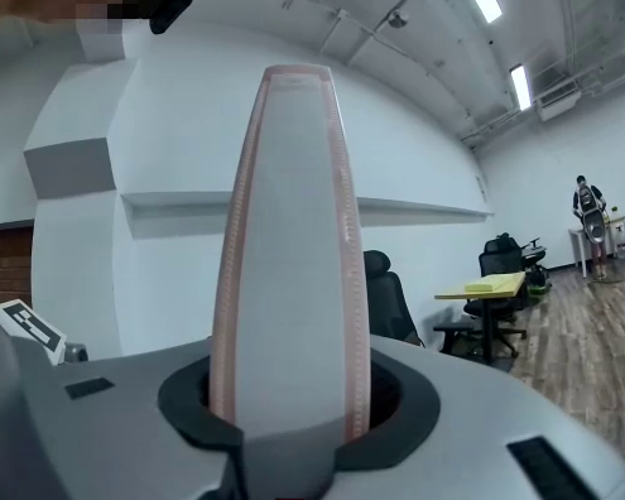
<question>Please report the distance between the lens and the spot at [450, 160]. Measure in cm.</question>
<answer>221.3 centimetres</answer>
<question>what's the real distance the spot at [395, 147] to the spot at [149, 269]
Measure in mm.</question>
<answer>1971 millimetres</answer>
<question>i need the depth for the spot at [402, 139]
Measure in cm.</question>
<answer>160.9 centimetres</answer>
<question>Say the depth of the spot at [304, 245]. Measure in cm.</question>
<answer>7.4 centimetres</answer>
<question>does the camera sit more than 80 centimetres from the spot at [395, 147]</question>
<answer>yes</answer>
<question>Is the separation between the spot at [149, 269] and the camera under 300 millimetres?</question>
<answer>no</answer>
